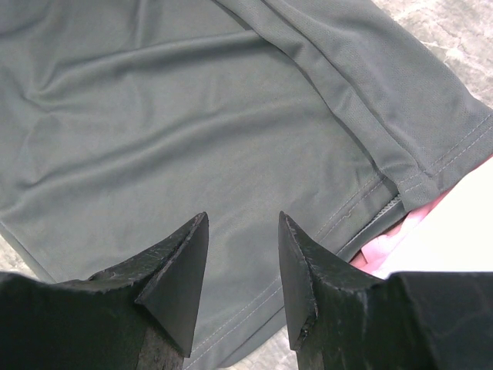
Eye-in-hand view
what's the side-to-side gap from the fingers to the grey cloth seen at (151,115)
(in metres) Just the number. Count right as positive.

-0.078

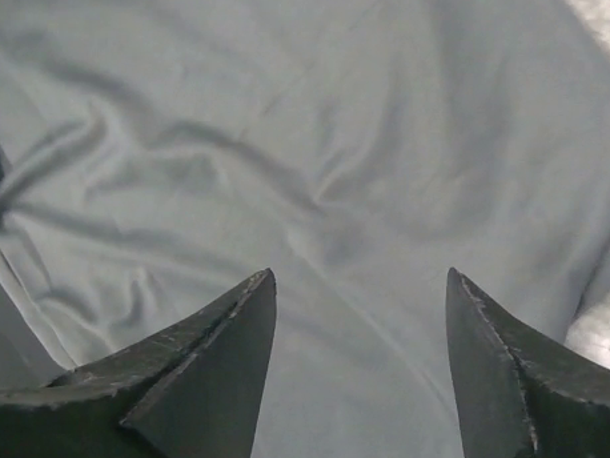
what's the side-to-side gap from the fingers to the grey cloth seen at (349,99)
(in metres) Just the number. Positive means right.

-0.011

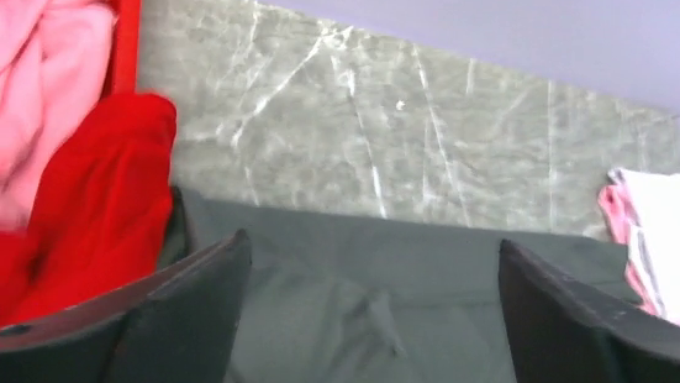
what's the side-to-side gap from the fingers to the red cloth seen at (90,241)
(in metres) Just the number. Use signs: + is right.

-0.170

